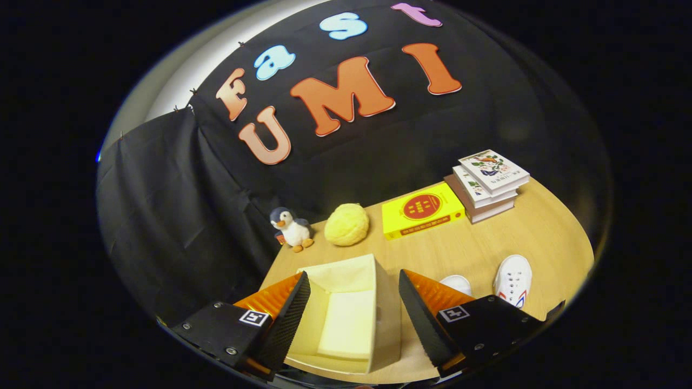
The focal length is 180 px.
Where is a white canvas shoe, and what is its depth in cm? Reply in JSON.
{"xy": [455, 281], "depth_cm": 30.3}
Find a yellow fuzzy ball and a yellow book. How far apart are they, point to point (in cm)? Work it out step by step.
Yellow fuzzy ball: at (347, 226), depth ≈ 55.7 cm
Yellow book: at (431, 207), depth ≈ 51.9 cm
Gap in the image plane ≈ 27.2 cm
Depth gap = 55.7 - 51.9 = 3.8 cm
Distance = sqrt(gap in the image plane^2 + depth gap^2) = sqrt(27.2^2 + 3.8^2) = 27.5 cm
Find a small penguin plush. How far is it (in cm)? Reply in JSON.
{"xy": [294, 227], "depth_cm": 67.8}
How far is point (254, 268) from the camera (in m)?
0.926
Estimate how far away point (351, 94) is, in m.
0.581
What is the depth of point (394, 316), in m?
0.258
